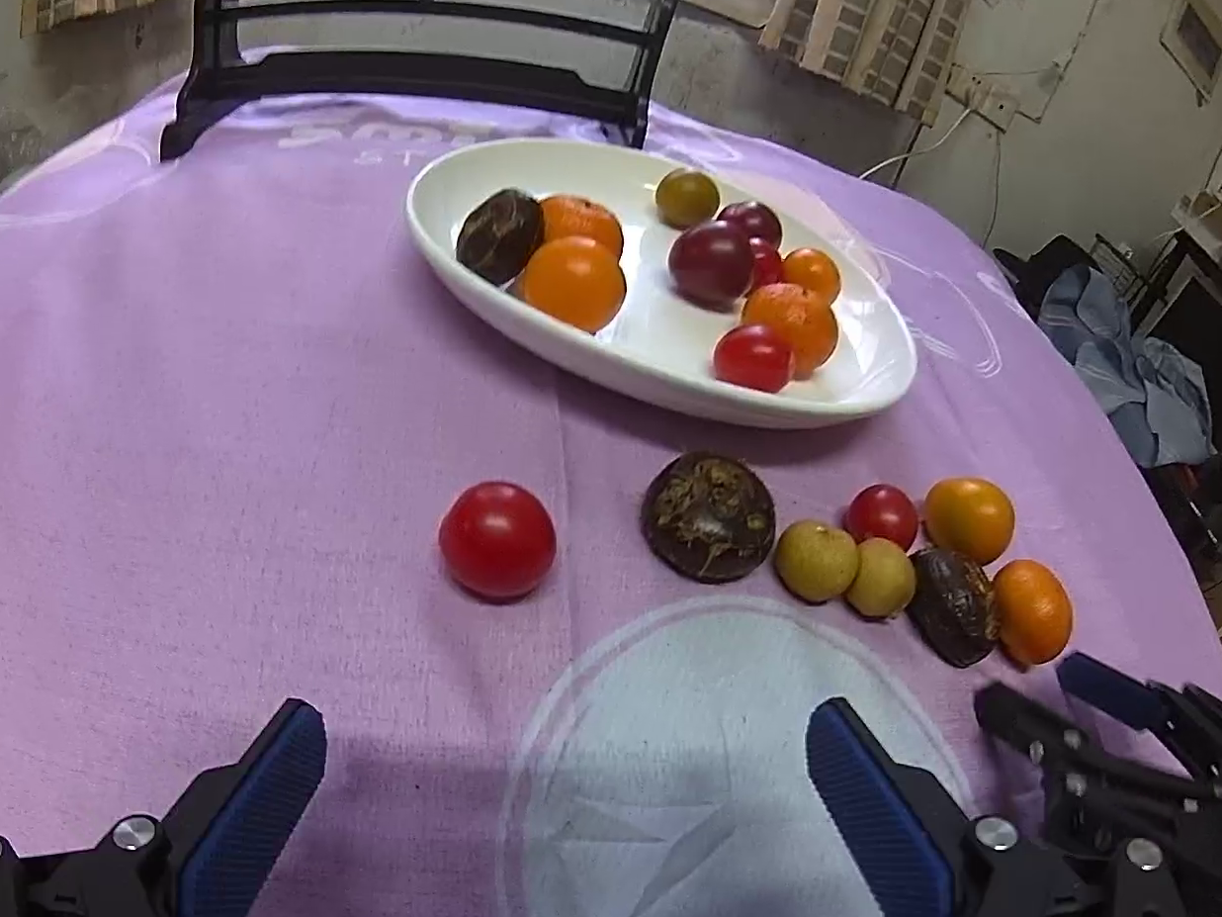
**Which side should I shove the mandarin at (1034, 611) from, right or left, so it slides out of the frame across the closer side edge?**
left

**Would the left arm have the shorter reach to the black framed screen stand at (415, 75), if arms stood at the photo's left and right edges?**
yes

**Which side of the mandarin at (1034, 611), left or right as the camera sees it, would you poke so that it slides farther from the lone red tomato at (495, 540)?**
left

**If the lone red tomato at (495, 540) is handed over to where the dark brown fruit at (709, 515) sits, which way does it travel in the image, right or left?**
right

